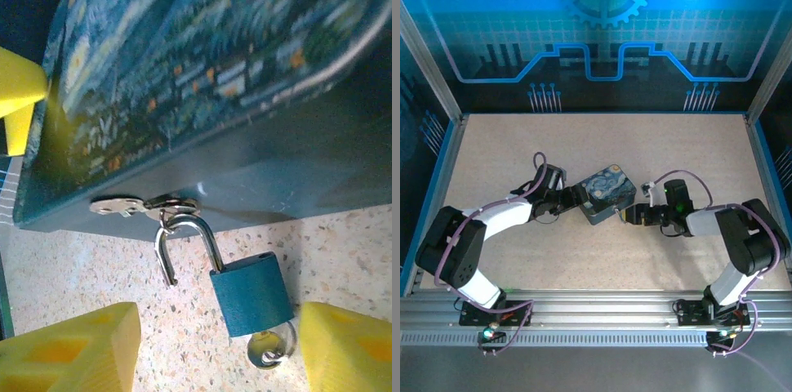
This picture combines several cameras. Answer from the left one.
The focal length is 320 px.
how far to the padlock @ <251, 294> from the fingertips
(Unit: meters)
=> 0.019 m
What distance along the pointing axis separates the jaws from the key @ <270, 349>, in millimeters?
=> 12 mm
